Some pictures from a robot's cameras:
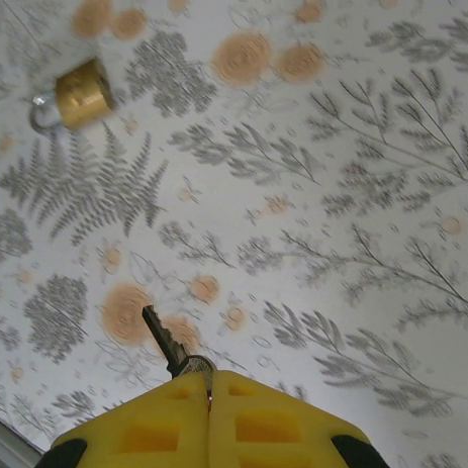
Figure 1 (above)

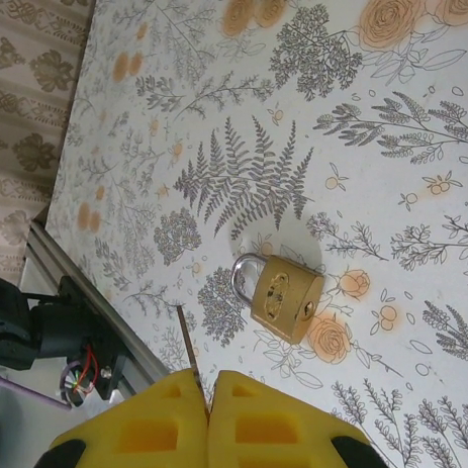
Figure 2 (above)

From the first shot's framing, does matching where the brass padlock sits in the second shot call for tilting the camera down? no
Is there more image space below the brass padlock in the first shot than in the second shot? yes
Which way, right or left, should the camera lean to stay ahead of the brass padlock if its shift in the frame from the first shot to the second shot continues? right
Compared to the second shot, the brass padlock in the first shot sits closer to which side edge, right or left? left
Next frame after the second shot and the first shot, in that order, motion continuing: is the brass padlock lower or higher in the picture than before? higher
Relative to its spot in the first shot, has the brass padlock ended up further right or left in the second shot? right
